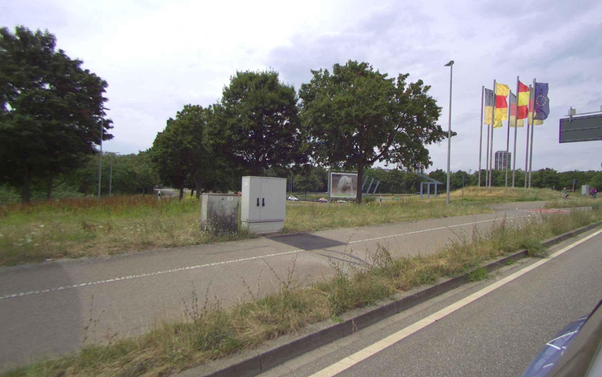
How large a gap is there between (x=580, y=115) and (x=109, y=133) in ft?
130

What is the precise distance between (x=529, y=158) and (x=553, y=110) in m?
9.06

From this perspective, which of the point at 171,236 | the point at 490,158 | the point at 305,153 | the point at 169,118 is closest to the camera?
the point at 171,236

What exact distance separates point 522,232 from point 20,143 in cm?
3025

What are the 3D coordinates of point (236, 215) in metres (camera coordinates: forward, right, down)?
(7.53, -1.50, 0.62)

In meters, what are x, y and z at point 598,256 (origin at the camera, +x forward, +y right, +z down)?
(7.18, 6.63, 1.46)

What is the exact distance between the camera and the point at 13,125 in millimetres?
22878

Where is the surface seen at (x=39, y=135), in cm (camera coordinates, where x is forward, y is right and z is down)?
(2480, -2034, -393)

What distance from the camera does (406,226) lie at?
33.1 feet

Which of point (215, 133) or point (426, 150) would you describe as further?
point (215, 133)

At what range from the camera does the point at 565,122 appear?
66.9 feet

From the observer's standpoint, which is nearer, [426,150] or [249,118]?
[426,150]

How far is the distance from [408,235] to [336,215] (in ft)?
15.3

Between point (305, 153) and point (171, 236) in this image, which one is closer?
point (171, 236)

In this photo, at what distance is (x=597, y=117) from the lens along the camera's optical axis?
19194 millimetres

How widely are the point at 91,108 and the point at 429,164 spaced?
104 feet

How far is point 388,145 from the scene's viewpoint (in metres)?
30.6

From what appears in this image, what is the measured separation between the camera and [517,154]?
55.0 m

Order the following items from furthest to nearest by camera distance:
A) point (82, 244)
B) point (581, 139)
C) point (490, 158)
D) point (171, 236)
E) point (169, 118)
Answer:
point (490, 158) > point (169, 118) > point (581, 139) > point (171, 236) > point (82, 244)

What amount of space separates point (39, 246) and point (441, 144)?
28.7 meters

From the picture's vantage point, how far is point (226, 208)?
7.36 metres

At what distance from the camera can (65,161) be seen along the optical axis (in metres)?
28.7

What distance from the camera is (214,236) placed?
707cm
